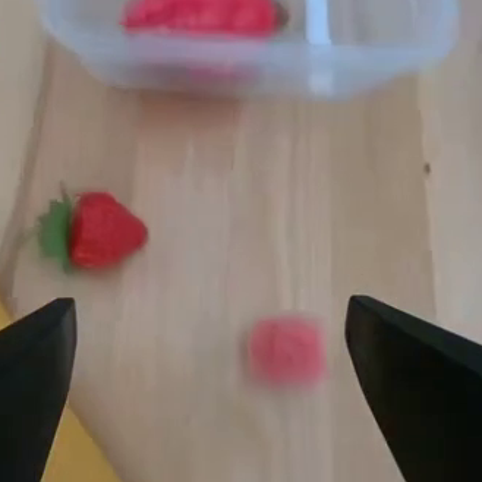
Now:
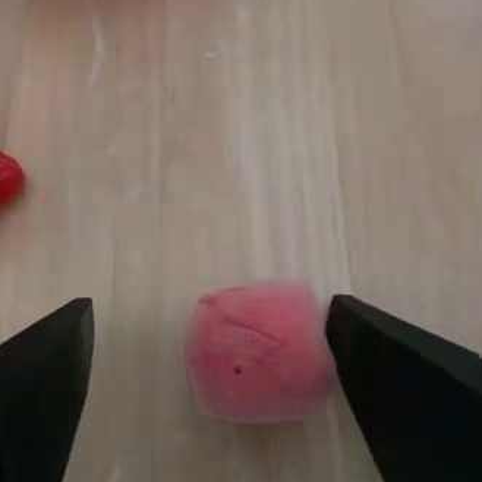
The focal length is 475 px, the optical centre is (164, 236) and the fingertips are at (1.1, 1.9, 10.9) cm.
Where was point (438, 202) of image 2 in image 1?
[381, 278]
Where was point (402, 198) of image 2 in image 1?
[363, 272]
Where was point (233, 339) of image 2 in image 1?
[285, 346]
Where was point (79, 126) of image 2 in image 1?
[178, 205]
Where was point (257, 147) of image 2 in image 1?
[286, 230]
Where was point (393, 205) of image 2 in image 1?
[358, 275]
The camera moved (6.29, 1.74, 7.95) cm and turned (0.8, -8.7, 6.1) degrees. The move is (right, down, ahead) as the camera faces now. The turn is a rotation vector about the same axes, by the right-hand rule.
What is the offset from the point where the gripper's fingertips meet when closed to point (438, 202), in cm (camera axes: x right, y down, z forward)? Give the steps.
Same point in image 1: (381, 278)
Lens distortion: small
Without the rotation = (381, 278) rotated by (-0.8, 8.7, -6.1) degrees = (480, 259)
Shift in y = 259 - 202 = 57 px
Pixels from centre = 259 - 236 = 23 px
Depth = (focal length * move down - pixels from centre * move ahead) / shift = (475 * 1.74 - 23 * 7.95) / 57 = (826.5 - 182.85) / 57 = 643.65 / 57 = 11.3 cm
Right of the camera = (x - centre x) * depth / focal length = (438 - 164) * 11.3 / 475 = 6.5 cm
Down from the camera = (y - centre y) * depth / focal length = (202 - 236) * 11.3 / 475 = -0.8 cm
Offset = (right, down, depth) - fingertips = (6.5, -0.8, 11.3) - (1.1, 1.9, 10.9) = (5.4, -2.7, 0.4) cm
Between the fingers? no
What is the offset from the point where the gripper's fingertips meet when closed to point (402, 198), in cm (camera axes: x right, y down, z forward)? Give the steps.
Same point in image 1: (363, 272)
Lens distortion: small
Without the rotation = (363, 272) rotated by (-0.8, 8.7, -6.1) degrees = (458, 255)
Shift in y = 255 - 198 = 57 px
Pixels from centre = 255 - 236 = 19 px
Depth = (focal length * move down - pixels from centre * move ahead) / shift = (475 * 1.74 - 19 * 7.95) / 57 = (826.5 - 151.05) / 57 = 675.45 / 57 = 11.9 cm
Right of the camera = (x - centre x) * depth / focal length = (402 - 164) * 11.9 / 475 = 6.0 cm
Down from the camera = (y - centre y) * depth / focal length = (198 - 236) * 11.9 / 475 = -1.0 cm
Offset = (right, down, depth) - fingertips = (6.0, -1.0, 11.9) - (1.1, 1.9, 10.9) = (4.9, -2.9, 1.0) cm
Between the fingers? no
